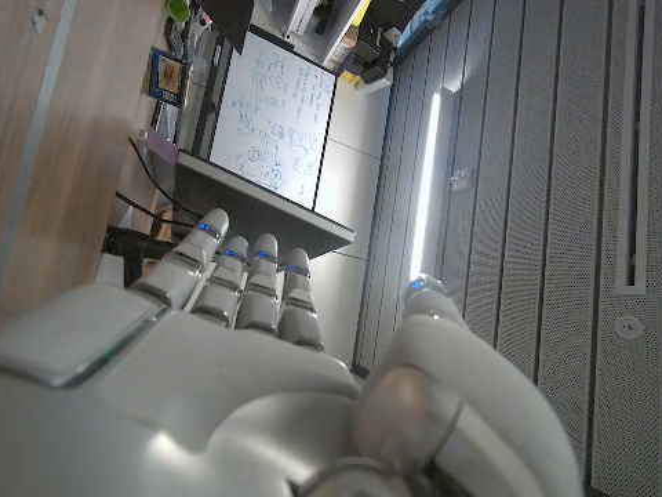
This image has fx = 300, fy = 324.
Is pixel (73, 221) more in the foreground than pixel (643, 44)? (yes/no) yes
Determine the distance from pixel (73, 221) to pixel (517, 280). Use m. Just the number. 1.63
How much farther off is pixel (429, 173) than pixel (517, 280) in m? Just the number. 0.53
closer to camera: pixel (122, 249) or pixel (219, 54)? pixel (122, 249)
Estimate, in the real 3D scene, the distance from pixel (429, 173) to pixel (219, 54). Use m. Just the number. 1.53
Estimate depth: pixel (323, 68). Use m. Just the number. 2.26
